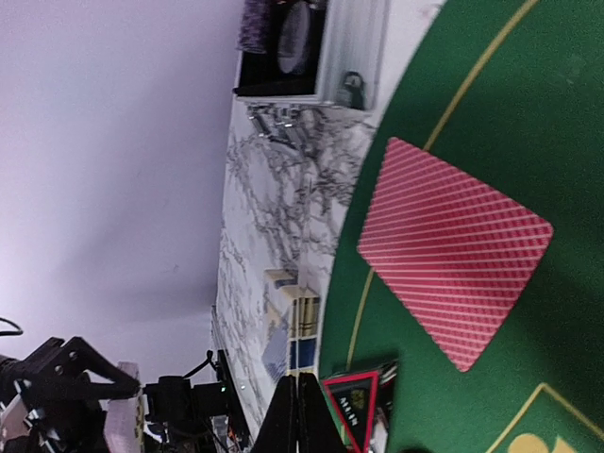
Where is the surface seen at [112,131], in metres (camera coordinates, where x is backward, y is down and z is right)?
(-0.479, -0.157, -0.308)

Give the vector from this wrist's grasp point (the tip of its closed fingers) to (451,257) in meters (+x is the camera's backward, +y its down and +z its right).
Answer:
(-0.020, -0.039, 0.058)

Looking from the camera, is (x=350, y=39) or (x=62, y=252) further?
(x=62, y=252)

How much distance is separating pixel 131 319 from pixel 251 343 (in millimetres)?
406

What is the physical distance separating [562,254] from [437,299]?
2.20 inches

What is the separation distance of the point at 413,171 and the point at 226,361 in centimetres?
53.8

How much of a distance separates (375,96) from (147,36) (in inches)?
18.04

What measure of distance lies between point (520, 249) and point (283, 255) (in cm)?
21.3

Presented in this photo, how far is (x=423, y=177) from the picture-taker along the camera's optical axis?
0.418ft

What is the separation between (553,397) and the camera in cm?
6.7

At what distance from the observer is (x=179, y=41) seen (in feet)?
1.486

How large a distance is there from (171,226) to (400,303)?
1.740ft

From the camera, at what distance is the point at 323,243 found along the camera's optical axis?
21.6 centimetres

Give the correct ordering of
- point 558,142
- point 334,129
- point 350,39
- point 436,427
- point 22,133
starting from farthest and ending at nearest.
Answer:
point 22,133
point 334,129
point 350,39
point 436,427
point 558,142

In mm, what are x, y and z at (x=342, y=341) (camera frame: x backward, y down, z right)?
(-186, 70, 29)

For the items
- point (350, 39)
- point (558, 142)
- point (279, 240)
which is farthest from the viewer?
point (279, 240)

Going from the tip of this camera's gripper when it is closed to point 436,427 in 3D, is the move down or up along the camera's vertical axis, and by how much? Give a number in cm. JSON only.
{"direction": "down", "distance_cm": 3.5}

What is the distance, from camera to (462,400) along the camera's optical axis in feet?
0.331

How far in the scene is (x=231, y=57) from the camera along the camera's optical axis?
49.2cm

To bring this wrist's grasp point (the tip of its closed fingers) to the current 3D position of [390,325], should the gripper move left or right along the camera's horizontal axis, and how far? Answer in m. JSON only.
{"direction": "right", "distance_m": 0.045}

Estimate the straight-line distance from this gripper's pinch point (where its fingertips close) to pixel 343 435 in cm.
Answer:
9.9

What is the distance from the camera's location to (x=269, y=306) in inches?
9.99

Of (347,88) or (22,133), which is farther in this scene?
(22,133)

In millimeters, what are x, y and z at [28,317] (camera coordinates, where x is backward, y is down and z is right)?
(-550, 214, -607)

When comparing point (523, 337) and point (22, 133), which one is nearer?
point (523, 337)

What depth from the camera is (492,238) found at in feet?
0.315

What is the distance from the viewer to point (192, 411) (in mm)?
472
